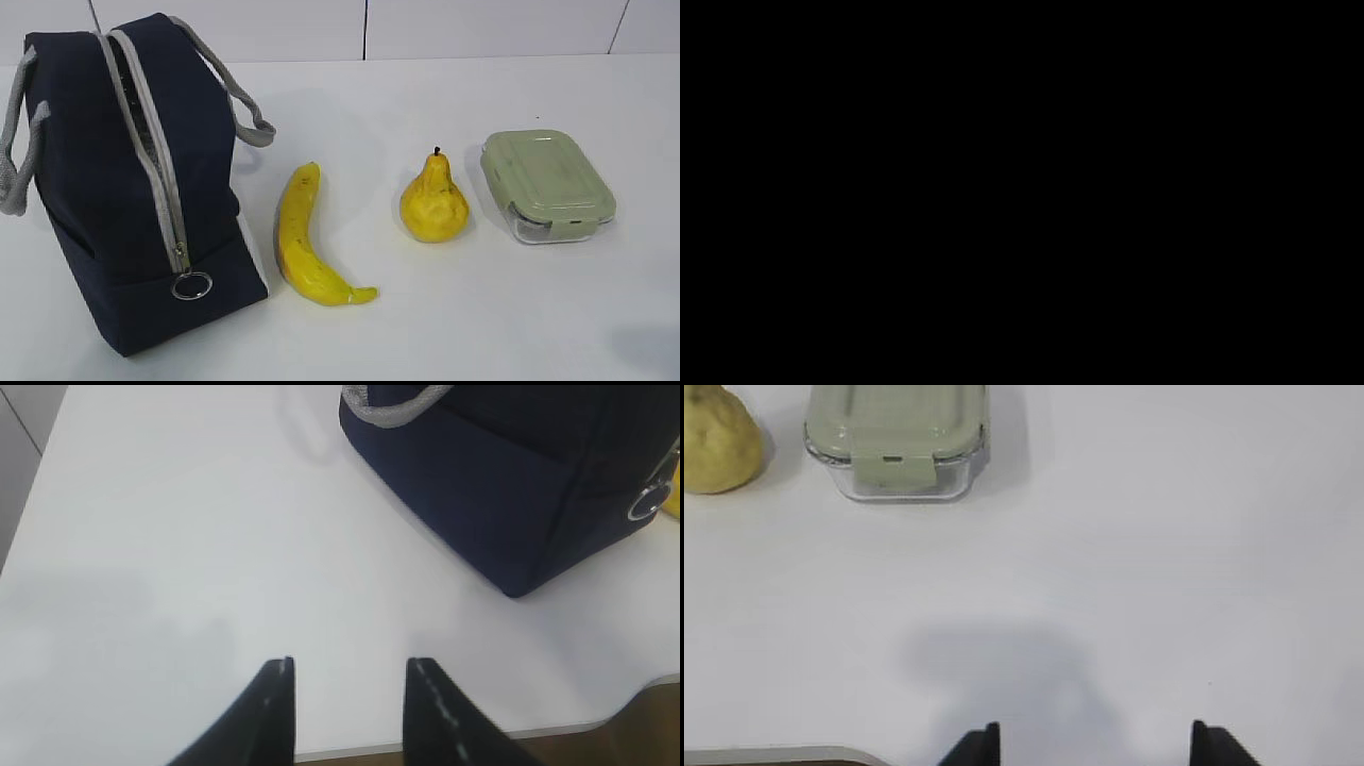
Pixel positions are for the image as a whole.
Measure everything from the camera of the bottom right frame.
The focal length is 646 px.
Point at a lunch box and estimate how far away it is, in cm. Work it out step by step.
Position in the image: (897, 415)
Edges: (805, 423), (988, 423)
Size in pixels = 988 - 805 = 183 px
Real size ≈ 10.5 cm
Distance = focal length * real size / size in pixels = 646 * 10.5 / 183 = 37.1 cm
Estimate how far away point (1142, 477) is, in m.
0.464
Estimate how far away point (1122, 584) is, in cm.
40.3
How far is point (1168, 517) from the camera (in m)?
0.442
